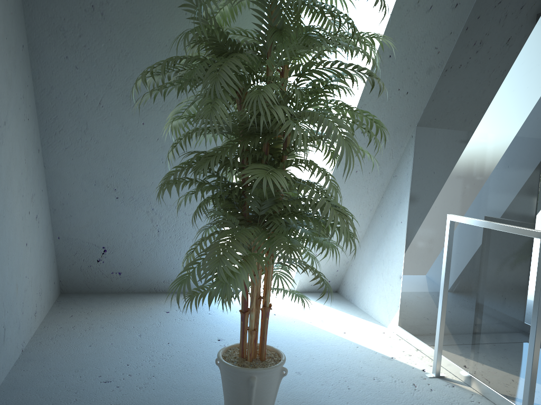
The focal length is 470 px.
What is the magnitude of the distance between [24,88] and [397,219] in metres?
2.32

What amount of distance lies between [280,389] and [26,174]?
164cm

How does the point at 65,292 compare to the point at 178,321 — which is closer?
the point at 178,321

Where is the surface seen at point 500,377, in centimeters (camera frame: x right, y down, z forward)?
(107, 82, 219)

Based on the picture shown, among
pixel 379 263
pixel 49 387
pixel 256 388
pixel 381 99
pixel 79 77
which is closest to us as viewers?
pixel 256 388

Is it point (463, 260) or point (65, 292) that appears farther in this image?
point (65, 292)

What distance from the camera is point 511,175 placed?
7.15 feet

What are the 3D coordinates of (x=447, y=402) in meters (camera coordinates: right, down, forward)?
(0.83, 0.94, 2.19)

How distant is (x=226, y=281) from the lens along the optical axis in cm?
143

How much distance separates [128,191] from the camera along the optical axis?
2.96 metres

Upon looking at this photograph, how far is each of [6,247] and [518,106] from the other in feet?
7.87

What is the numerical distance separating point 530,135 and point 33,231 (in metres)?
2.54

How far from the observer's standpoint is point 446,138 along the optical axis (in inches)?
105

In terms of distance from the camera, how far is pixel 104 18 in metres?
2.24

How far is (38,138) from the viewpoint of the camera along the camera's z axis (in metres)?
2.58

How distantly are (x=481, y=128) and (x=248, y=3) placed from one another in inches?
52.1

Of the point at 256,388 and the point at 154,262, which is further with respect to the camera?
the point at 154,262

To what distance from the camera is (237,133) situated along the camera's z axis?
1.80 metres

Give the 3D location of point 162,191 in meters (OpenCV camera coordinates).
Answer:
(-0.41, -0.04, 1.78)

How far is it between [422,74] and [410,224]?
92cm

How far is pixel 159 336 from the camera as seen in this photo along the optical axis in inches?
109

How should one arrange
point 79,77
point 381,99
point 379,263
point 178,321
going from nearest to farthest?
point 79,77 < point 381,99 < point 178,321 < point 379,263

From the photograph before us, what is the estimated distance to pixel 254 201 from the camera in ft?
5.86
